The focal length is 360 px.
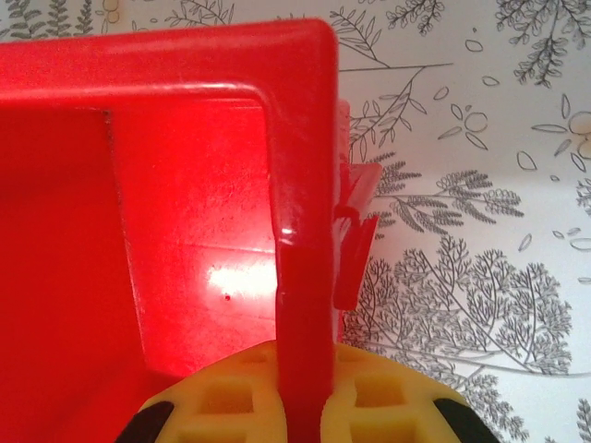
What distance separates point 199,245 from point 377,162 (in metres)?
0.082

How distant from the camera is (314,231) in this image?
5.6cm

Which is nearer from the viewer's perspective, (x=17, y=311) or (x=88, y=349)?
(x=17, y=311)

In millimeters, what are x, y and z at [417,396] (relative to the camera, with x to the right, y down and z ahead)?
(21, 31, 62)

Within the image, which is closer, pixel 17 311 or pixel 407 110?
pixel 17 311

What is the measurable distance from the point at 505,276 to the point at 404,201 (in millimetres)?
50

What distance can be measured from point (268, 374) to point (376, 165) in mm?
96

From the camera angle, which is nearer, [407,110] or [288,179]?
[288,179]

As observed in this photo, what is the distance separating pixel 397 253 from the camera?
15.4cm

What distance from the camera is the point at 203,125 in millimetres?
133

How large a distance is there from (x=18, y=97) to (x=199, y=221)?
0.085m

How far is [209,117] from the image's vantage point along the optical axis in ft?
0.431

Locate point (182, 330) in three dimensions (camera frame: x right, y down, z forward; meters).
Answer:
(-0.053, 0.050, 0.164)

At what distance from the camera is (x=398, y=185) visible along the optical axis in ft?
0.496

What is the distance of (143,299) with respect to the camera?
165 millimetres

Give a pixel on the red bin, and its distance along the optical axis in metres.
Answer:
[301, 185], 0.054 metres

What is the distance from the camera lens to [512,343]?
146mm

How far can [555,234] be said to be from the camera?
0.138 metres
